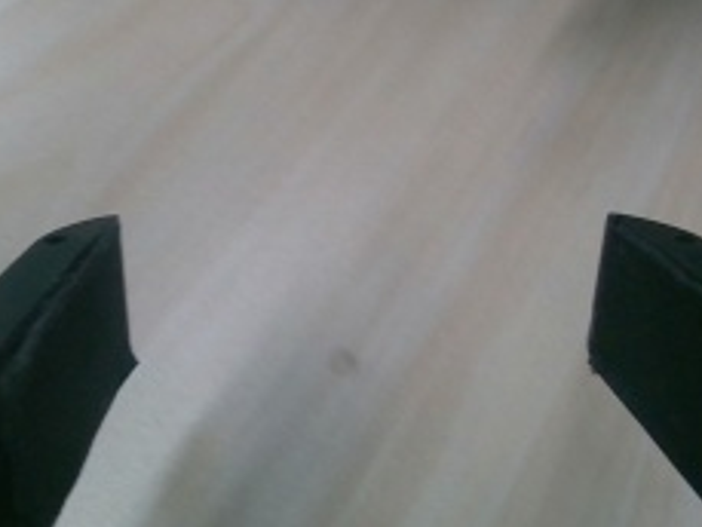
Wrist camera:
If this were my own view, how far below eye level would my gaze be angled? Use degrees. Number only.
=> 62
